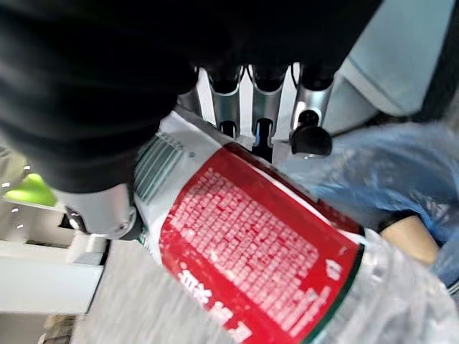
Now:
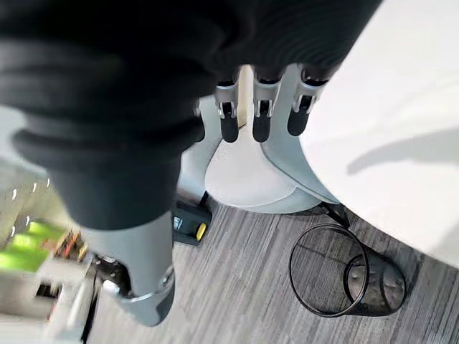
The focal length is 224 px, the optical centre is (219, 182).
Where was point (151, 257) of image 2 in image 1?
on the gripper
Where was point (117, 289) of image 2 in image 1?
on the gripper
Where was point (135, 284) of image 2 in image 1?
on the gripper
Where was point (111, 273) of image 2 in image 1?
on the gripper
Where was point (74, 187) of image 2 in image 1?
on the gripper
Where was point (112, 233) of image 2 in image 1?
on the gripper
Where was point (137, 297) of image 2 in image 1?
on the gripper
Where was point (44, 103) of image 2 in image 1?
on the gripper
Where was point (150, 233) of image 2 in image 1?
on the gripper
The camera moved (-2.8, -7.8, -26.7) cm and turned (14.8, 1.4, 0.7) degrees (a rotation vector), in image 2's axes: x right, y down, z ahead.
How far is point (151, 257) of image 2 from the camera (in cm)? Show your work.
In image 1: it moves with the camera, so can't triangulate
Depth by eye ≈ 8.7 cm
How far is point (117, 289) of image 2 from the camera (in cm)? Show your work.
In image 1: it moves with the camera, so can't triangulate
Depth by eye ≈ 9.1 cm
